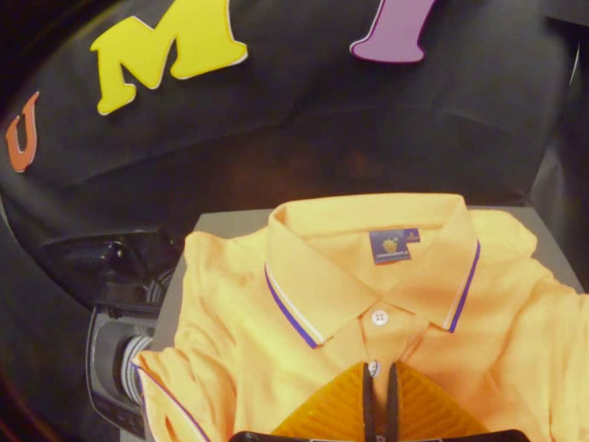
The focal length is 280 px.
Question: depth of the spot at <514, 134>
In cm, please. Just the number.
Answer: 45.6

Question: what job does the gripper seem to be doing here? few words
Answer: handling a polo shirt, maybe folding or buttoning

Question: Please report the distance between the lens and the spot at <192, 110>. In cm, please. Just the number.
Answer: 52.0

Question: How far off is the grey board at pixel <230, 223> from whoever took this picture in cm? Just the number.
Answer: 31.4

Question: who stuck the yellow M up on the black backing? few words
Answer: can't tell from the photo

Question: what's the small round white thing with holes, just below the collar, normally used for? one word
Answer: fastening

